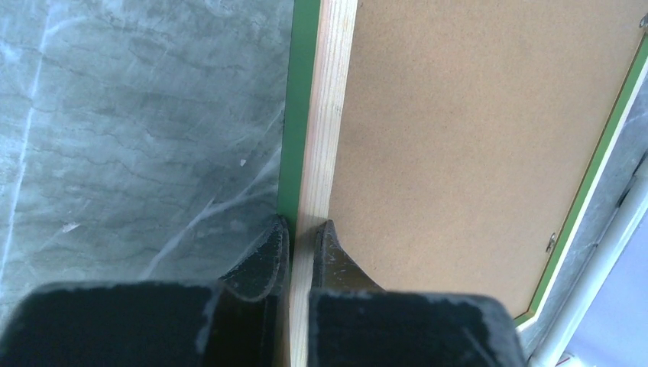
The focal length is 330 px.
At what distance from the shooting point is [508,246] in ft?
0.95

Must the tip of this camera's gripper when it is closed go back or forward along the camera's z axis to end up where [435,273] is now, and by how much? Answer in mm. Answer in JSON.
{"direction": "forward", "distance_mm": 87}

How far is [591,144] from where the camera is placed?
0.31 metres

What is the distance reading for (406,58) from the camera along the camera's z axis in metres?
0.15

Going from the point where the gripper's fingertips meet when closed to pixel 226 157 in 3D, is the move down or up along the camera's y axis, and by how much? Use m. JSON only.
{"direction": "up", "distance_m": 0.028}

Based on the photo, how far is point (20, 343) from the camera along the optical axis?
0.03 meters

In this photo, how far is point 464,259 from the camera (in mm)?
252

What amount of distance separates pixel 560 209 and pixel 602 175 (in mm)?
111

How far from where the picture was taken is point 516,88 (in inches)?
8.21

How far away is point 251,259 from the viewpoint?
0.308ft

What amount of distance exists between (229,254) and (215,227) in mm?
16

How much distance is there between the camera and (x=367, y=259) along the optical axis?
188 millimetres

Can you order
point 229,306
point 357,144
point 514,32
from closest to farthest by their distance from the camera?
1. point 229,306
2. point 357,144
3. point 514,32

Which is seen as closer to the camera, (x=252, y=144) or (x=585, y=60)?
(x=252, y=144)

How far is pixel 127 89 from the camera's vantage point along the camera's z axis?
10.4cm

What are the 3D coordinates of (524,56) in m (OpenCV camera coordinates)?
(0.124, -0.079, 0.201)

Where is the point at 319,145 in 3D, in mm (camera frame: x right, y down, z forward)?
(-1, -16, 132)

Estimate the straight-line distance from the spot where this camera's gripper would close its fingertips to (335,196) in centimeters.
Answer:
1.9

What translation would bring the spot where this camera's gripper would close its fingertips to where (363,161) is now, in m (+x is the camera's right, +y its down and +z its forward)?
(0.025, -0.029, 0.010)

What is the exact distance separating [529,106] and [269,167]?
0.19 metres

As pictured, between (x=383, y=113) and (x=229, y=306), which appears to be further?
(x=383, y=113)

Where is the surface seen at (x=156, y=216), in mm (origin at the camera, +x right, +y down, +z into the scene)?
(-63, 12, 123)

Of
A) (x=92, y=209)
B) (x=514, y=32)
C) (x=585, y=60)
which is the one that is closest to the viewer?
(x=92, y=209)

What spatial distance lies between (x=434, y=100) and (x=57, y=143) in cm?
15.9

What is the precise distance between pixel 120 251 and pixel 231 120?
0.208ft

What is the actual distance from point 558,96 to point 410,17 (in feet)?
0.55
